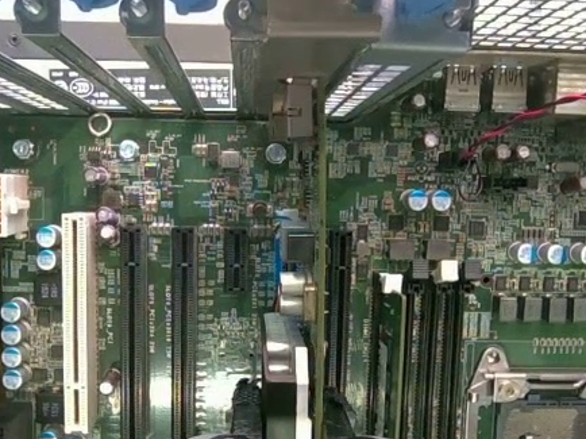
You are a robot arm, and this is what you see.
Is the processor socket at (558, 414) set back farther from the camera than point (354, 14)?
Yes.
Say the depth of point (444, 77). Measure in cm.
Roughly 20.5cm.
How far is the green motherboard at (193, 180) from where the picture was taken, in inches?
The camera is 8.3in from the green motherboard at (193, 180).
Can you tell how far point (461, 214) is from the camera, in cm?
Close to 22.2cm.
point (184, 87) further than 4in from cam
Yes.
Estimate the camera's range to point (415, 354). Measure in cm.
I'd say 22.1cm.
